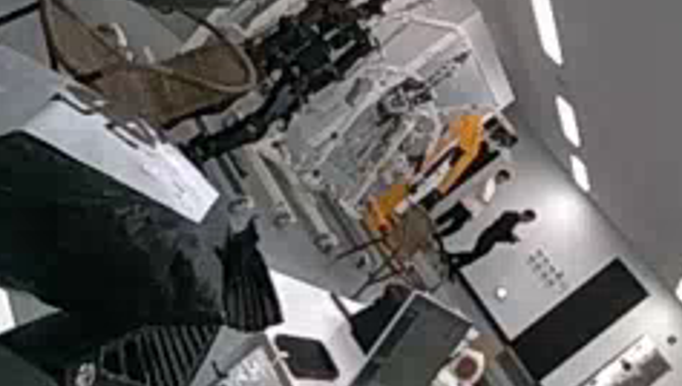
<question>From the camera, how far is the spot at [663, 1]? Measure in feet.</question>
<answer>Around 11.1 ft.</answer>
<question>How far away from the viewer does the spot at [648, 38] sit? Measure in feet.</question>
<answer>Around 12.8 ft.</answer>
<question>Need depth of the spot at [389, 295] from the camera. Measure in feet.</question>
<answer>Around 4.7 ft.</answer>
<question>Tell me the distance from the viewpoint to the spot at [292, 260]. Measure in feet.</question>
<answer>Around 13.0 ft.</answer>
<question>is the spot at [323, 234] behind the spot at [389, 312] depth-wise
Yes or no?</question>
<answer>Yes.</answer>
